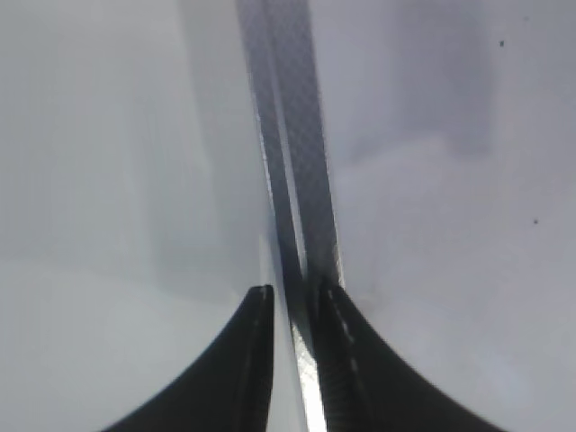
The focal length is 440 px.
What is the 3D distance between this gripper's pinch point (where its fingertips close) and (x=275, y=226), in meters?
0.029

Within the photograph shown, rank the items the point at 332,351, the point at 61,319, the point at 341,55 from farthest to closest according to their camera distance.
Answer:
the point at 61,319
the point at 341,55
the point at 332,351

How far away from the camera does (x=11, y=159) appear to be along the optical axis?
12.6cm

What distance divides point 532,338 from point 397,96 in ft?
0.273

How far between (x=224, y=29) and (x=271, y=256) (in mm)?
65

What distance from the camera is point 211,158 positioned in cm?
12.6

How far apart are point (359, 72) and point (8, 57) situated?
3.70 inches

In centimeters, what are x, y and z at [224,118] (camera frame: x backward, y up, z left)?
(-12.2, 2.3, 1.7)

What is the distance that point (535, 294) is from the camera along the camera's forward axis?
0.428ft

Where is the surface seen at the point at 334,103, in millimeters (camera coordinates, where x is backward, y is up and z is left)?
(-118, 26, -12)

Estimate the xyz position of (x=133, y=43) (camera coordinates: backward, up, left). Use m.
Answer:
(-0.120, 0.042, 0.041)

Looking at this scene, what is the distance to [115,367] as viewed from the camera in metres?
0.140

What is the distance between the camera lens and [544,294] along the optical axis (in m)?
0.131

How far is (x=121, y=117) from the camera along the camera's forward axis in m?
0.124

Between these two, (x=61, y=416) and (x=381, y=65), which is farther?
(x=61, y=416)

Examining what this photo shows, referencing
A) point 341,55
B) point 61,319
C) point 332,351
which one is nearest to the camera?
point 332,351

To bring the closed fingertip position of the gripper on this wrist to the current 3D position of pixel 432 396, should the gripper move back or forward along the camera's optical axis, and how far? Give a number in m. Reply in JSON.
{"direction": "back", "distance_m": 0.050}

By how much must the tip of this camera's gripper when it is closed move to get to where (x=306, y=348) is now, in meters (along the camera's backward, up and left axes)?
(-0.004, -0.006, -0.002)

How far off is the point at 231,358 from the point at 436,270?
7.1cm

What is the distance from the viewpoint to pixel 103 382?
0.461 ft

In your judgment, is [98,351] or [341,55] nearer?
[341,55]

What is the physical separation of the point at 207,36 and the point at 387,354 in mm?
91

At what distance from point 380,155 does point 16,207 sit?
10.4 cm

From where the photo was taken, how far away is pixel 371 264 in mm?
128

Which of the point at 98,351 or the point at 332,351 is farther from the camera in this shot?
the point at 98,351

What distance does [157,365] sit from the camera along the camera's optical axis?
0.140 meters

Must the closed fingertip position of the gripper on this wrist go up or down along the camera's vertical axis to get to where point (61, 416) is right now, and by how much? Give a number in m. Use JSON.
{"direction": "down", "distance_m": 0.033}
